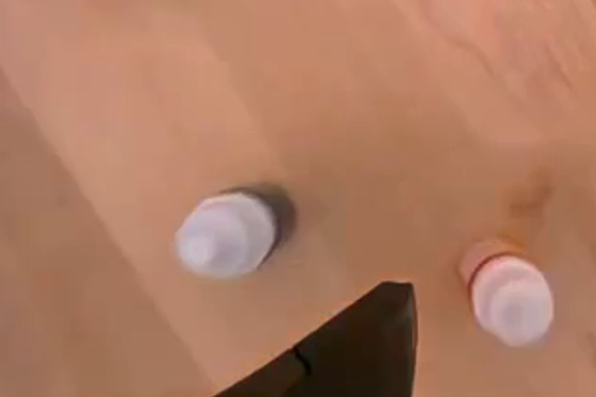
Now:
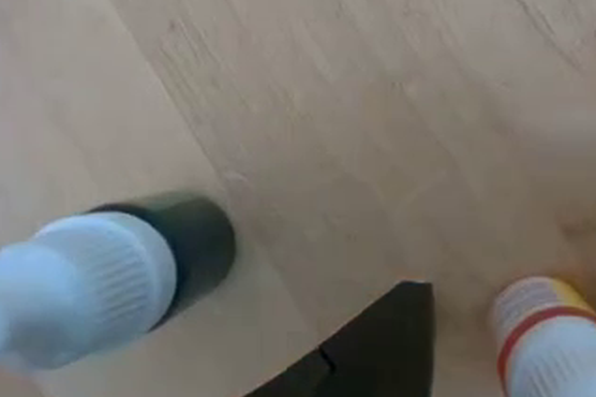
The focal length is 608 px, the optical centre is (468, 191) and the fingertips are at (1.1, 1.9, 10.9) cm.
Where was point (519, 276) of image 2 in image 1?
[480, 236]
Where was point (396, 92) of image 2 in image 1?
[401, 115]
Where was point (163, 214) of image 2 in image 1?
[267, 195]
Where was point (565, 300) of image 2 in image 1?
[507, 248]
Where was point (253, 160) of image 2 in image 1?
[308, 159]
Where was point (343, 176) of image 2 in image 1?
[366, 170]
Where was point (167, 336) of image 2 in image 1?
[252, 281]
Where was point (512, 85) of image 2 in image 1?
[476, 112]
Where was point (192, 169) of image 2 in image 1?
[266, 165]
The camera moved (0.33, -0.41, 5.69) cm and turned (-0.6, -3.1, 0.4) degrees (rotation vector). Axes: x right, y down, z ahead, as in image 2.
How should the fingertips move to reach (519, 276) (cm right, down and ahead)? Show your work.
In image 1: (480, 236)
Lens distortion: small
Corrected for the turn = (480, 236) rotated by (0.6, 3.1, -0.4) degrees = (513, 230)
Disparity in y = 230 - 276 = -46 px
Pixels from centre = 230 - 191 = 39 px
Depth = (focal length · move down - pixels from centre · move ahead) / disparity = (608 · (-0.41) - 39 · 5.69) / (-46) = (-249.28 - 221.91) / (-46) = -471.19 / (-46) = 10.2 cm
Right of the camera = (x - centre x) · depth / focal length = (519 - 468) · 10.2 / 608 = 0.9 cm
Down from the camera = (y - centre y) · depth / focal length = (276 - 191) · 10.2 / 608 = 1.4 cm
Offset = (right, down, depth) - fingertips = (0.9, 1.4, 10.2) - (1.1, 1.9, 10.9) = (-0.2, -0.5, -0.7) cm
Between the fingers? yes
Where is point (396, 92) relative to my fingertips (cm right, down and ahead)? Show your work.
In image 1: (401, 115)
Lens distortion: small
Corrected for the turn = (401, 115) rotated by (0.6, 3.1, -0.4) degrees = (434, 109)
Disparity in x = 434 - 396 = 38 px
Pixels from centre = 434 - 468 = -34 px
Depth = (focal length · move right - pixels from centre · move ahead) / disparity = (608 · 0.33 - (-34) · 5.69) / 38 = (200.64 - (-193.46)) / 38 = 394.1 / 38 = 10.4 cm
Right of the camera = (x - centre x) · depth / focal length = (396 - 468) · 10.4 / 608 = -1.2 cm
Down from the camera = (y - centre y) · depth / focal length = (92 - 191) · 10.4 / 608 = -1.7 cm
Offset = (right, down, depth) - fingertips = (-1.2, -1.7, 10.4) - (1.1, 1.9, 10.9) = (-2.3, -3.6, -0.5) cm
Between the fingers? no
